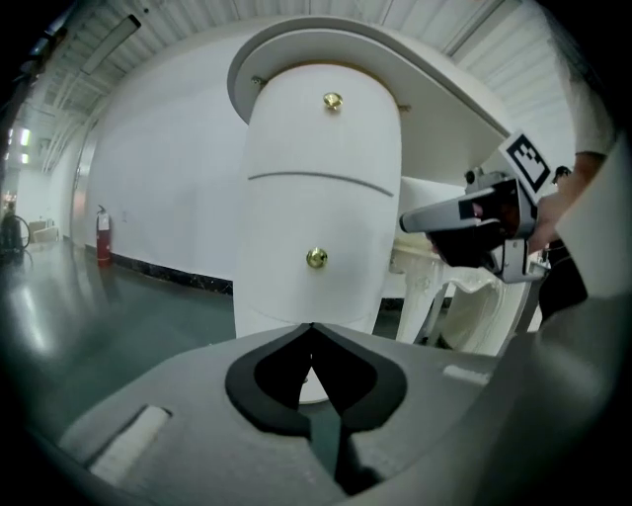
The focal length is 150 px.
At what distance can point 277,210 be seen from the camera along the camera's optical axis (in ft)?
0.651

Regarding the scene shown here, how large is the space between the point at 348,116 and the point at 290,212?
0.554 ft

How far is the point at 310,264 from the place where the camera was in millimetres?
184

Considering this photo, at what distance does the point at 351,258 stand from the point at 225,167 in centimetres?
80.4

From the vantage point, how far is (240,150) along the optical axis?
64.1 centimetres

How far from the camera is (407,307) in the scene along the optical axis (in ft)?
0.804

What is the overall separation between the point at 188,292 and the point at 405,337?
97.9 centimetres

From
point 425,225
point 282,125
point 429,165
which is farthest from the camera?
point 429,165

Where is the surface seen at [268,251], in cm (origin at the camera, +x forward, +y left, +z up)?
(21.0, 6.5, -0.1)

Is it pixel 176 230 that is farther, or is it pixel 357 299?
pixel 176 230

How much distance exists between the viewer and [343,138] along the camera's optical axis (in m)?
0.175

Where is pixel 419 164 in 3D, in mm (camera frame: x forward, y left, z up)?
(504, -453, 369)

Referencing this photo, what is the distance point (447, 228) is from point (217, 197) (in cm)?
86.1

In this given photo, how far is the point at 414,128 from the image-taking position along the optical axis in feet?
1.062

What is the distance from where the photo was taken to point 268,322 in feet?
0.737

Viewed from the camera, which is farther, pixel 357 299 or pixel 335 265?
pixel 357 299

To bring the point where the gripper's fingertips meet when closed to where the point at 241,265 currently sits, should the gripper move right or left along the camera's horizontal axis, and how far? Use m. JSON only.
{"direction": "left", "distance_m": 0.132}

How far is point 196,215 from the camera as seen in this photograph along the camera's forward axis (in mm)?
672

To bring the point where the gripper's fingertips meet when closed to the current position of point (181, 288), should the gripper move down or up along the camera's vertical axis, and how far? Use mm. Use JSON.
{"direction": "down", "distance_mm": 164}

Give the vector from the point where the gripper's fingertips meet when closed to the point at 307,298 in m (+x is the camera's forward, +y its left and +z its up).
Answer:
(0.095, 0.016, -0.015)

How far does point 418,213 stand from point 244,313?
308 mm

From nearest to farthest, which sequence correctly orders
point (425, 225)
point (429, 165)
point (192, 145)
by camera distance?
point (425, 225) → point (429, 165) → point (192, 145)

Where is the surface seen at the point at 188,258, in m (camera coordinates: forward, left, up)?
(0.697, 0.705, -0.043)

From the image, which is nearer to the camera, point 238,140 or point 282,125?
point 282,125

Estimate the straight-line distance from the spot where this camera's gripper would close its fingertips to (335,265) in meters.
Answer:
0.103

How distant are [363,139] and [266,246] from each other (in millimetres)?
215

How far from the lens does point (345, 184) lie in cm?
18.8
